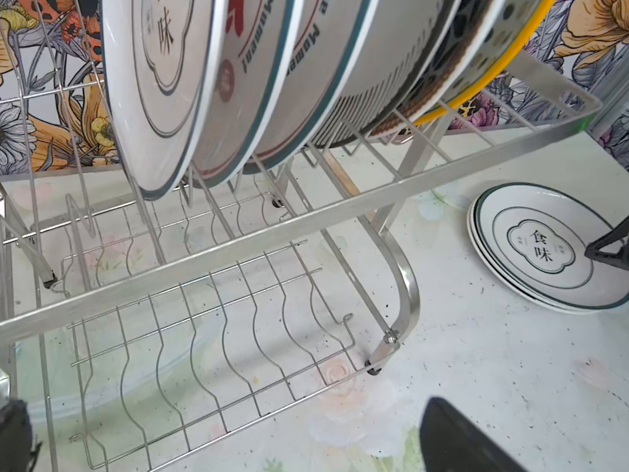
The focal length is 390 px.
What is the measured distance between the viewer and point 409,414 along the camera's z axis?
0.45 m

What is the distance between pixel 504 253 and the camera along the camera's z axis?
1.858ft

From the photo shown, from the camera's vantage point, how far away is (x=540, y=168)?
28.29 inches

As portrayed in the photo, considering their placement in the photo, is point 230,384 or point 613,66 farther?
point 613,66

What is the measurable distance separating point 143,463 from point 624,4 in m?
0.85

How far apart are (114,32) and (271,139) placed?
0.14m

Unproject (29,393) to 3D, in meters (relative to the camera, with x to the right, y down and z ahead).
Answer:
(-0.285, 0.149, 0.358)

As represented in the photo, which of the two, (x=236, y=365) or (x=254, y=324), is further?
(x=254, y=324)

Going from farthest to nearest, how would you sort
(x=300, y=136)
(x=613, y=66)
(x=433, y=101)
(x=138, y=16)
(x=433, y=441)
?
(x=613, y=66) → (x=138, y=16) → (x=433, y=101) → (x=300, y=136) → (x=433, y=441)

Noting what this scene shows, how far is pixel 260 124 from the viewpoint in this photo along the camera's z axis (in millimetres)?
126

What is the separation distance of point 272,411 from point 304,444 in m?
0.04

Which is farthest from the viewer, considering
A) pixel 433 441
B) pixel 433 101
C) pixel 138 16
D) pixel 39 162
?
pixel 39 162

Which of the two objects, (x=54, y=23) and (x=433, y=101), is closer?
(x=433, y=101)

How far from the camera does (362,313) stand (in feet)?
1.64

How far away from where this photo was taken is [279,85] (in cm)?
11.5

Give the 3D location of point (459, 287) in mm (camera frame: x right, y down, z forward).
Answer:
(170, 57, 554)

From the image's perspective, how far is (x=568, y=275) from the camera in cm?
57.1

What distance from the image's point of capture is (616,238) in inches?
20.41

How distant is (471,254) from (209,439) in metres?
0.40

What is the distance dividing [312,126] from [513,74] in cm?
13.2

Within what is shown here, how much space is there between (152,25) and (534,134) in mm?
178

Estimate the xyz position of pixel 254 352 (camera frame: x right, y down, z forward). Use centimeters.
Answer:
(-7.1, 11.8, 44.0)

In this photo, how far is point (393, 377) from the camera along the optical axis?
465 millimetres
